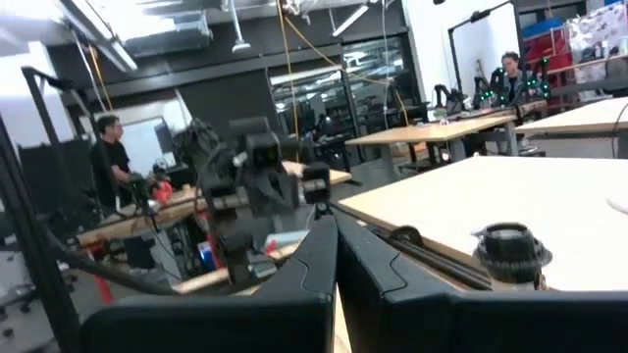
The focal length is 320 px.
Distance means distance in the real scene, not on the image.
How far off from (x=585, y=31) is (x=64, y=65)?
23.397 feet

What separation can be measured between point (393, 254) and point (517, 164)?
1384mm

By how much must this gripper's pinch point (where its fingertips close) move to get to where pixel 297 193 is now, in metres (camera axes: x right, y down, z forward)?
(-0.031, 0.009, 0.371)

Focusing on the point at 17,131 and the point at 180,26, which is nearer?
the point at 17,131

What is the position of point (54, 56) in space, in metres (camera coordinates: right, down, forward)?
(-3.393, -1.569, 4.225)

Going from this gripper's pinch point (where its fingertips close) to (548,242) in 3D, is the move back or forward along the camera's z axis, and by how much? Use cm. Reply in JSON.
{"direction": "forward", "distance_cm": 52.3}

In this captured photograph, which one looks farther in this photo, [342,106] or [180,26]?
[342,106]

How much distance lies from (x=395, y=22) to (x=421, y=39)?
0.59m

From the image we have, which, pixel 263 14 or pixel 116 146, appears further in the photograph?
pixel 263 14

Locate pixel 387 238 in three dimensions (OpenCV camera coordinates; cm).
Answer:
(18.9, 15.9, 80.9)

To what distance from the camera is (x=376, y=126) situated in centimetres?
518.5

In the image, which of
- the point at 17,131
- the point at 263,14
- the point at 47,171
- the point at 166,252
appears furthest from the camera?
the point at 263,14

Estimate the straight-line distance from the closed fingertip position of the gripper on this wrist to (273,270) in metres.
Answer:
0.71

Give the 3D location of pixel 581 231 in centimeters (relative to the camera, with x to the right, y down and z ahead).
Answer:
(54.2, 11.4, 64.3)

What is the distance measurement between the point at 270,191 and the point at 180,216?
6.193 feet

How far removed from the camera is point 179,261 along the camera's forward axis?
7.844 ft

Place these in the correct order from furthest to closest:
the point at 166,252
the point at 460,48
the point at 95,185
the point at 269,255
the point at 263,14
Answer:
the point at 263,14
the point at 460,48
the point at 95,185
the point at 166,252
the point at 269,255

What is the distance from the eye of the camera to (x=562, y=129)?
1528 mm

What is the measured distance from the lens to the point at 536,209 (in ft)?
2.62

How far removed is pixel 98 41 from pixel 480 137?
4153mm

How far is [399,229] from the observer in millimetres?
802

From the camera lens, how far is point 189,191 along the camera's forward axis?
271.3 centimetres

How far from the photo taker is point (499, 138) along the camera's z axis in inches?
121.14

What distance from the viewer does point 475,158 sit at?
58.93 inches

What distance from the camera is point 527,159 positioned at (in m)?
1.25

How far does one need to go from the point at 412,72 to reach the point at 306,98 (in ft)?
6.11

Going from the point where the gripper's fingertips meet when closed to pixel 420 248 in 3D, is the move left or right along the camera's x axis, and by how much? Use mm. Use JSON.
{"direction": "right", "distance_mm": 232}
